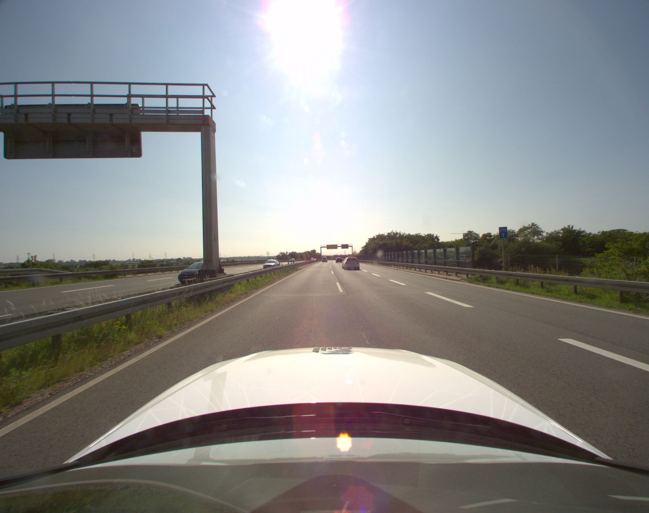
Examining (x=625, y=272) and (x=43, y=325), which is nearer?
(x=43, y=325)

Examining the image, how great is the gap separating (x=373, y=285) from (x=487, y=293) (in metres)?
5.17

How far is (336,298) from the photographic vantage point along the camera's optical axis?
907 cm

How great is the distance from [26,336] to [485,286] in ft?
49.1

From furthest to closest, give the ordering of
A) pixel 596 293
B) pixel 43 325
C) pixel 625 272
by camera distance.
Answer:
1. pixel 596 293
2. pixel 625 272
3. pixel 43 325

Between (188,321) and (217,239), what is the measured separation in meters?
4.26

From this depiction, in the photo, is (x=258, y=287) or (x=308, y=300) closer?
(x=308, y=300)

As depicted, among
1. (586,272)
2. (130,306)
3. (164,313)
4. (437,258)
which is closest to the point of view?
(130,306)

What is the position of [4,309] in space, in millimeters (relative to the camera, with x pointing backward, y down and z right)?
(-8780, 1930, -11734)

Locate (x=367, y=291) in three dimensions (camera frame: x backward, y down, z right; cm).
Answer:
(-1063, 158, 170)

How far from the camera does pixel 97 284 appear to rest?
1704 centimetres

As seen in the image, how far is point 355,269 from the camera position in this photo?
2888 cm

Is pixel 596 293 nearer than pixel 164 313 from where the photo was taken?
No

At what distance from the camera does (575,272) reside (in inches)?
418

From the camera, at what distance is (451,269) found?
55.9 ft

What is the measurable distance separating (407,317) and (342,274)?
49.7ft

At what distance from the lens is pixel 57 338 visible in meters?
3.58

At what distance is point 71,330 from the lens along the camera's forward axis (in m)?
3.59

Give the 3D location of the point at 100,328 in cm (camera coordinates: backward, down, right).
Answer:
(-439, 130, -413)

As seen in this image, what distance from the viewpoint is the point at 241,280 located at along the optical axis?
10.9 metres

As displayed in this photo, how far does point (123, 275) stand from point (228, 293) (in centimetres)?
2002

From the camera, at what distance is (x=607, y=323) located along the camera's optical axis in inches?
215

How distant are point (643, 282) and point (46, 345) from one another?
532 inches
